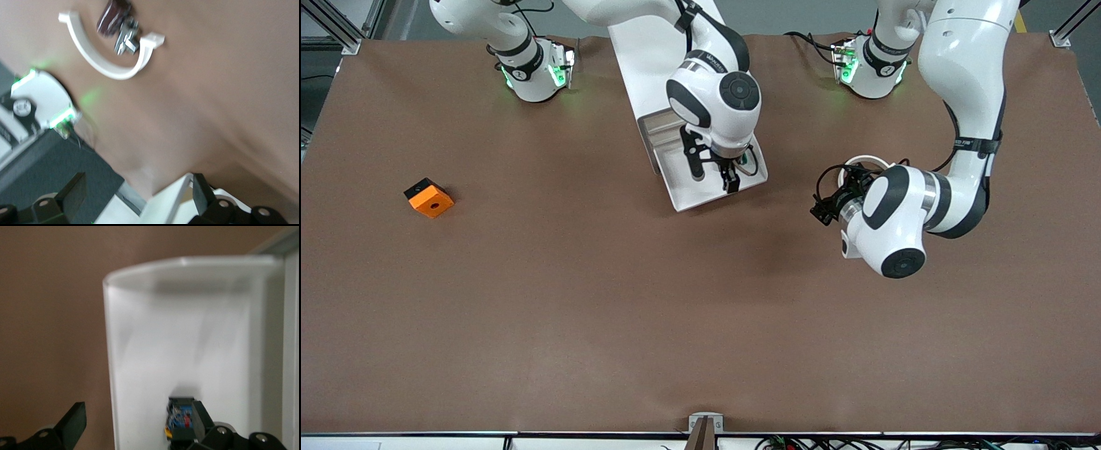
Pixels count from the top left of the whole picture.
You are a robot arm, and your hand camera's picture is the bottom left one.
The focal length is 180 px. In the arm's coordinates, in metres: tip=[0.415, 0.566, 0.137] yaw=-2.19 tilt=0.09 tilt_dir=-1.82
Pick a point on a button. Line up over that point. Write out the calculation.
Button: at (180, 420)
Going straight down, the gripper lands at: (136, 380)
Gap right in the picture ≈ 0.052 m
Gap up in the picture ≈ -0.043 m
Picture right, in the arm's axes = (cos(yaw), sin(yaw)) = (cos(-2.19), sin(-2.19)) = (-0.580, -0.814)
Picture up, in the arm's axes = (-sin(yaw), cos(yaw)) = (0.814, -0.580)
Move = gap right × picture right + gap up × picture up = 0.052 × (-0.580, -0.814) + (-0.043) × (0.814, -0.580) = (-0.065, -0.017) m
New position = tip + move = (0.415, 0.566) + (-0.065, -0.017) = (0.350, 0.549) m
Length of the move = √((-0.065)² + (-0.017)²) = 0.067 m
Lined up before the move (within 0.02 m)? 0.067 ≥ 0.02, so no
